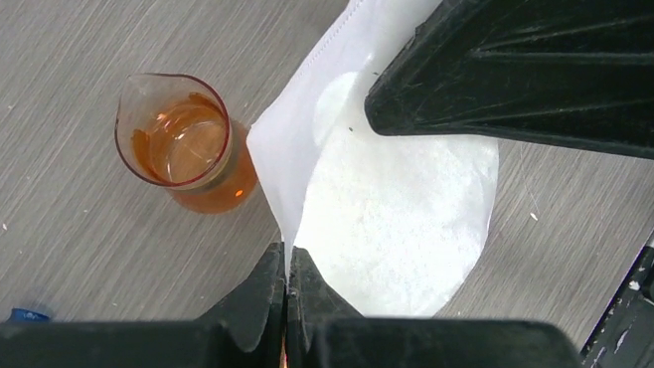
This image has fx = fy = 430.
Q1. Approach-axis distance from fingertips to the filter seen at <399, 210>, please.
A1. about 1.1 cm

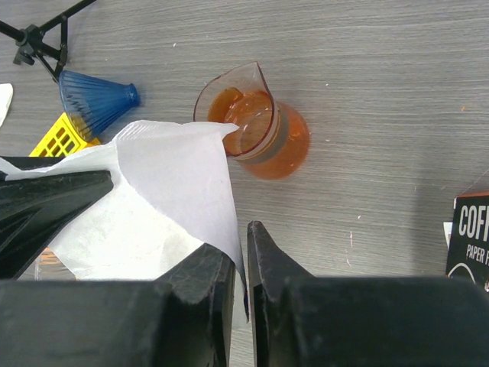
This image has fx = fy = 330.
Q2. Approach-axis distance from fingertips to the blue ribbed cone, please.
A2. about 27.8 cm

